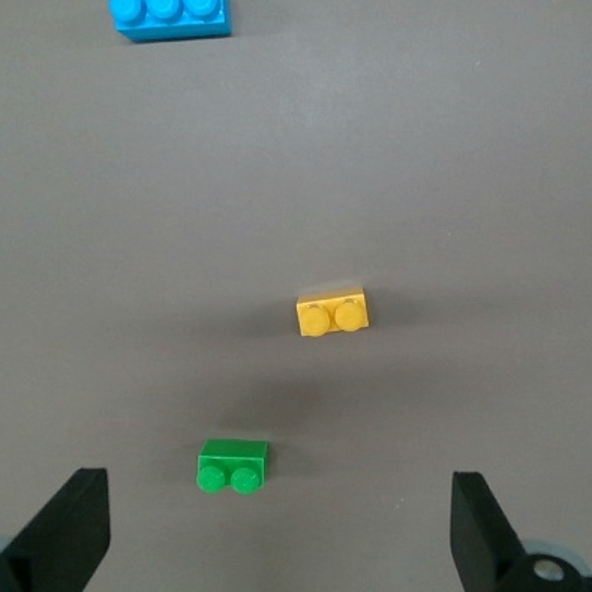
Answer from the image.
To place the green two-stud brick near (x=236, y=463) at the yellow block near (x=333, y=310), which direction across the image would it travel, left or right? -> right
On screen, must the yellow block near (x=333, y=310) move down or up to reach the green two-stud brick near (x=236, y=463)? -> down
